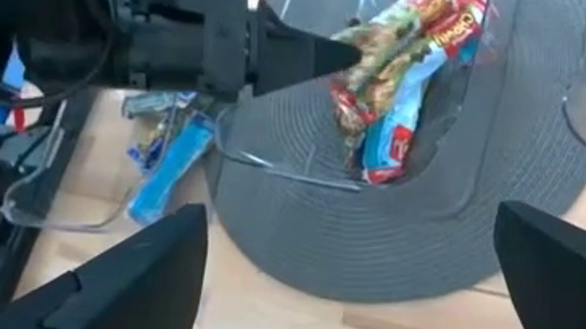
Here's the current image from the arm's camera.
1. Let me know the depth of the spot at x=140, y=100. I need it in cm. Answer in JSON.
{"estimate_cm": 56.6}
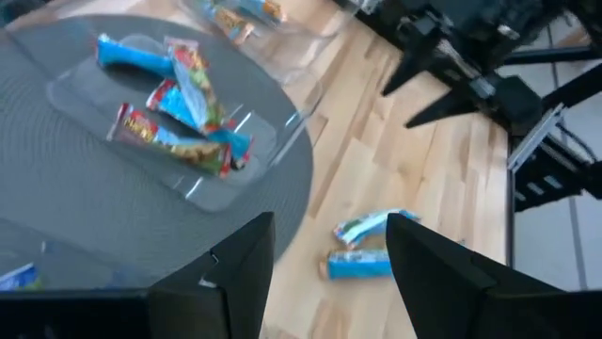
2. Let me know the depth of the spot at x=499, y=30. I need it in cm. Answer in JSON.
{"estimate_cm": 24.2}
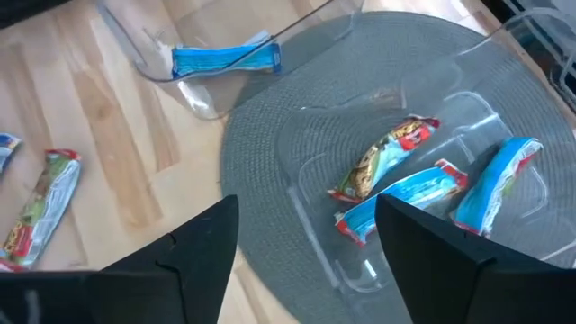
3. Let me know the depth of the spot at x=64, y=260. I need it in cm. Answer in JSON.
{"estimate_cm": 30.0}
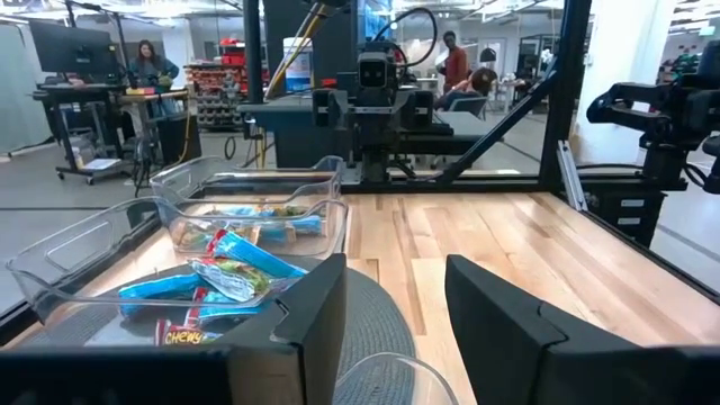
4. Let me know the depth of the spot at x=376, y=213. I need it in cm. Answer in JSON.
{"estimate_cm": 54.3}
